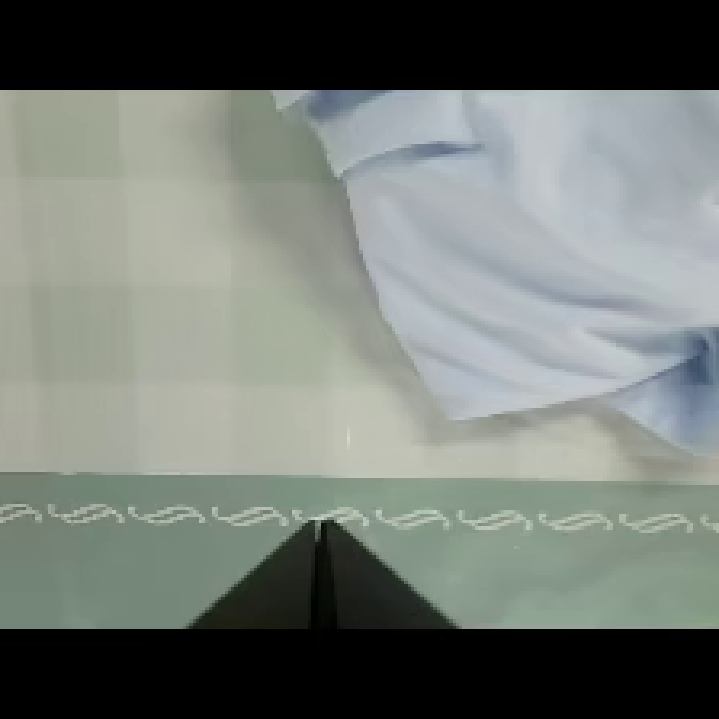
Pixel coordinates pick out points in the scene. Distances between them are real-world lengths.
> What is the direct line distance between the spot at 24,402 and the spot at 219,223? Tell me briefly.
Roughly 4.6 inches.
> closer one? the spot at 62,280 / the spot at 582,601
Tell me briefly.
The spot at 62,280 is closer to the camera.
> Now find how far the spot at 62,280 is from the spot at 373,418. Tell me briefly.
Straight line: 5.7 inches.
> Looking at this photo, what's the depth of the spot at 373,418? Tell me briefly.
Roughly 12.8 inches from the viewpoint.
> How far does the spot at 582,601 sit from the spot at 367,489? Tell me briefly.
Best guess: 4.7 inches.
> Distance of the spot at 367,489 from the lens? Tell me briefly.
Depth: 13.2 inches.
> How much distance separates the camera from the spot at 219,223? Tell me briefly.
I'd say 11.7 inches.
